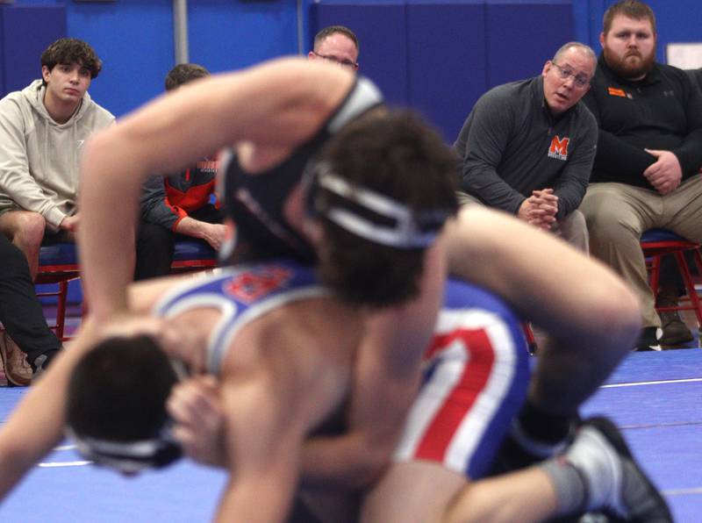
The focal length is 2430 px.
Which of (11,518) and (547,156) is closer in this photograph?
(11,518)

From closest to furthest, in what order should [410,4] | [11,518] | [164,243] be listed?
[11,518] < [164,243] < [410,4]

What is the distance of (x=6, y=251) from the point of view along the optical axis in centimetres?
987

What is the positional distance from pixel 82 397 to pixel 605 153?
782cm

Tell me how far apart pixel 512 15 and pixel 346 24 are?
1.23m

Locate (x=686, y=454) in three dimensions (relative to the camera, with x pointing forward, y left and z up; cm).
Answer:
(662, -91, -53)

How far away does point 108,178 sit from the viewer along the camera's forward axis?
12.3 feet

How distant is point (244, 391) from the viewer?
3.55 m

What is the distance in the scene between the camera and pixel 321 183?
11.5ft

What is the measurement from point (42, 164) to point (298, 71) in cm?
715

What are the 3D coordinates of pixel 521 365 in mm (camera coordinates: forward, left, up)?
(4418, -310, -189)

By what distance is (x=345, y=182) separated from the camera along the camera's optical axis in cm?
346

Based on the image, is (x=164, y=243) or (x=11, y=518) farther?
(x=164, y=243)

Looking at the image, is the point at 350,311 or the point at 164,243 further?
the point at 164,243

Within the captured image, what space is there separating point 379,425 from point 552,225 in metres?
6.66

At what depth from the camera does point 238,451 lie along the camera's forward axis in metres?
3.49

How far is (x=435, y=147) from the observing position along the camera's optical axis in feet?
11.7

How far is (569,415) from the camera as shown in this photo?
467cm

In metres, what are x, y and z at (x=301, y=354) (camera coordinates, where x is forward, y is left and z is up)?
(3.65, 0.07, -0.14)

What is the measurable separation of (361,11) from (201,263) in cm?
621

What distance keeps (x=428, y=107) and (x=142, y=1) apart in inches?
85.2

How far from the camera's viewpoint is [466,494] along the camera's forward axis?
417cm

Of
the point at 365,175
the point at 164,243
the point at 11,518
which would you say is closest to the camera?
the point at 365,175
